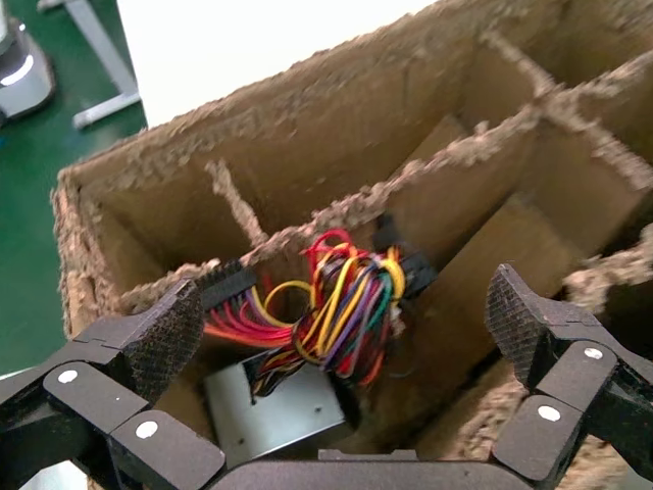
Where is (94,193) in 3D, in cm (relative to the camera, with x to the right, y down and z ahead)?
(-14.3, -3.2, 26.9)

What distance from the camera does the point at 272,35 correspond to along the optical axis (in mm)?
711

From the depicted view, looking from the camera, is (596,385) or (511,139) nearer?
(596,385)

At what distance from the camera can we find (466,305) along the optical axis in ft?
1.182

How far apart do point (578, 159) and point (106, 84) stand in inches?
72.35

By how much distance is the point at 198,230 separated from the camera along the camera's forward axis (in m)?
0.330

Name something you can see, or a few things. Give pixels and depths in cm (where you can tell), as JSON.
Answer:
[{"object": "power supply", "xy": [278, 411]}, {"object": "brown carton", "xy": [214, 164], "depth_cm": 26.6}]

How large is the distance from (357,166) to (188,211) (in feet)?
0.466

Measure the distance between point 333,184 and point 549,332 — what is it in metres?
0.276

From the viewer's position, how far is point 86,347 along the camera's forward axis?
10.1 centimetres

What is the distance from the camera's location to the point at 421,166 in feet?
0.845

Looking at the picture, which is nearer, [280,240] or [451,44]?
[280,240]

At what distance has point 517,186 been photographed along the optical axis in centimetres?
32.9

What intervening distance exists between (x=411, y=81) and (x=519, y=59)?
7.1 centimetres

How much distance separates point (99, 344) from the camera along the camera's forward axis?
4.05 inches

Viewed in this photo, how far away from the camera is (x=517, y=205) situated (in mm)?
333

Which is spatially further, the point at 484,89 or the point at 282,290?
the point at 484,89

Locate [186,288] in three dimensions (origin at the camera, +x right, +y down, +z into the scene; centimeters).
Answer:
(-4.2, 1.3, 13.2)
